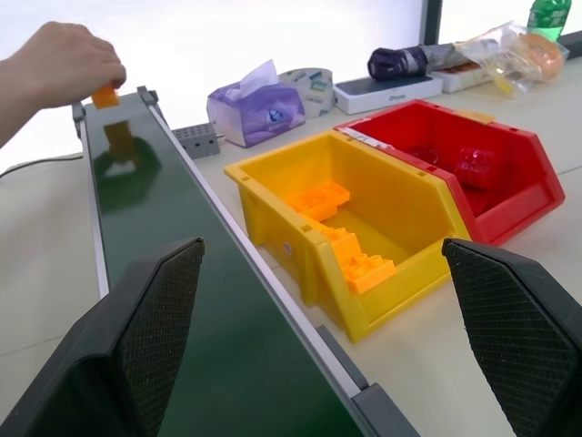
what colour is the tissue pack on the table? Purple and white
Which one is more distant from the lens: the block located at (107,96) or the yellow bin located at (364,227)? the block
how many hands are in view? One
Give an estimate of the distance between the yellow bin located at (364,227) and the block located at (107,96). 35.3cm
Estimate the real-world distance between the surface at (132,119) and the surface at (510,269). 49.4cm
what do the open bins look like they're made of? They look like they're made of plastic.
